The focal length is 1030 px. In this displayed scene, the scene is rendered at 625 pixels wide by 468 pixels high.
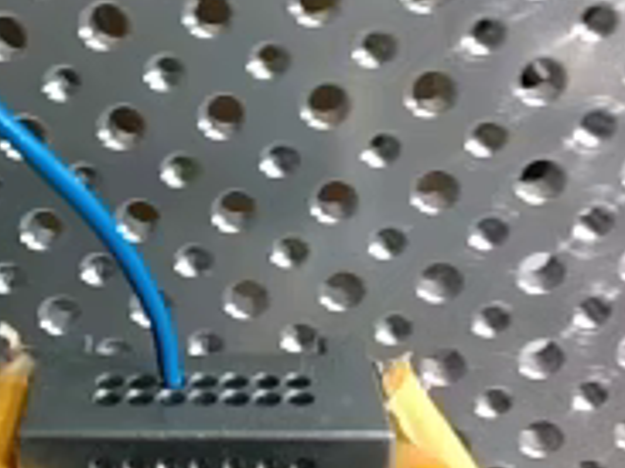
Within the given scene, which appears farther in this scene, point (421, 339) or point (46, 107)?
point (421, 339)

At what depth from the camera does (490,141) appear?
21.0 cm

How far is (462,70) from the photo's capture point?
0.660ft

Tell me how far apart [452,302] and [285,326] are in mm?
35

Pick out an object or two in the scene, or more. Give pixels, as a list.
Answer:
- black connector [206,428]

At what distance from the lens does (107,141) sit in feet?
0.664

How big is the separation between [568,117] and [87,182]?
9.6cm

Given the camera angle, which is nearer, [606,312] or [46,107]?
[46,107]

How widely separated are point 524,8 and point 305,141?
0.047 m

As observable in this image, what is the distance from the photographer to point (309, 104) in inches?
8.21

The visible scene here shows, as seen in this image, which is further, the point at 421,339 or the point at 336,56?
the point at 421,339

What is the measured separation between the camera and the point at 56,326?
0.219 meters

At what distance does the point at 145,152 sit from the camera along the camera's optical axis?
0.203m

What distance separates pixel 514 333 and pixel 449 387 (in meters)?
0.018

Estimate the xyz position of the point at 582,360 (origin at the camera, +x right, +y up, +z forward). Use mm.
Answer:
(57, -27, 227)

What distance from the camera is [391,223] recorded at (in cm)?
21.2

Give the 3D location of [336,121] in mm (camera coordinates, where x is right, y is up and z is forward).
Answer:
(5, 22, 205)

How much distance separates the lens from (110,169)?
0.204m
